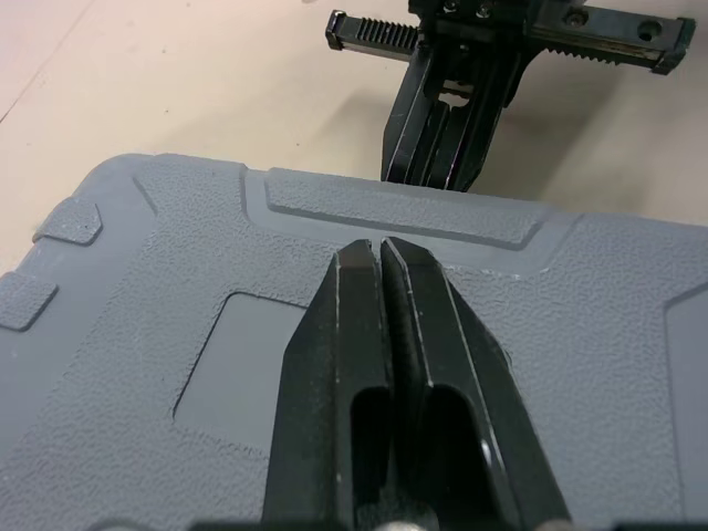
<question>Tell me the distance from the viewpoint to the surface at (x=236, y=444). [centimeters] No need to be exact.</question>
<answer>about 8 cm</answer>
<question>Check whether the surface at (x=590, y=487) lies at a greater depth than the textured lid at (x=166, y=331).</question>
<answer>no</answer>
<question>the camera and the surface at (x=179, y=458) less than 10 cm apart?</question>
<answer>yes</answer>
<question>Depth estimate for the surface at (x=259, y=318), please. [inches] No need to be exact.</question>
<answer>about 4 in</answer>
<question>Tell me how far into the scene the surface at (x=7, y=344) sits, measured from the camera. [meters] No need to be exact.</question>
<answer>about 0.10 m</answer>
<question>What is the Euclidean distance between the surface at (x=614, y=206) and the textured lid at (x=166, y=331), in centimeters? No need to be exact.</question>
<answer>about 14 cm</answer>
